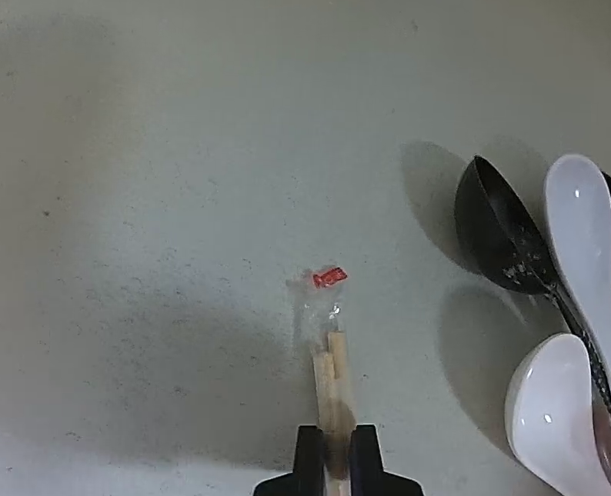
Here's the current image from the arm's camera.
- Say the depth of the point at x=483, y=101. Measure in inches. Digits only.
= 6.8
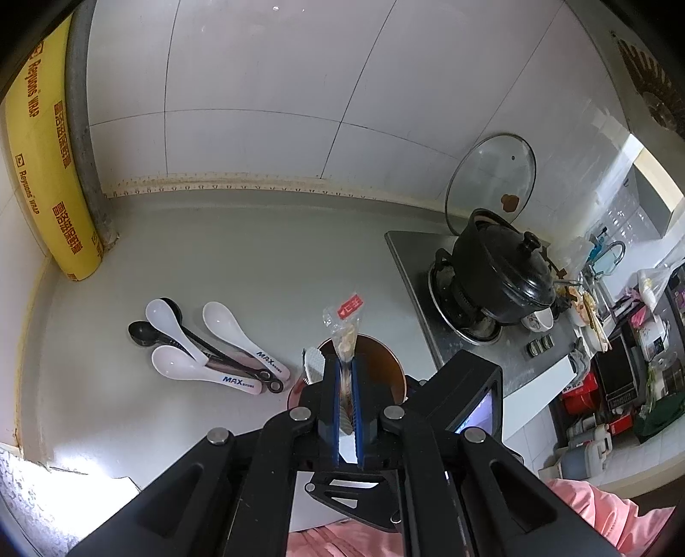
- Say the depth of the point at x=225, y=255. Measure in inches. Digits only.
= 15.0
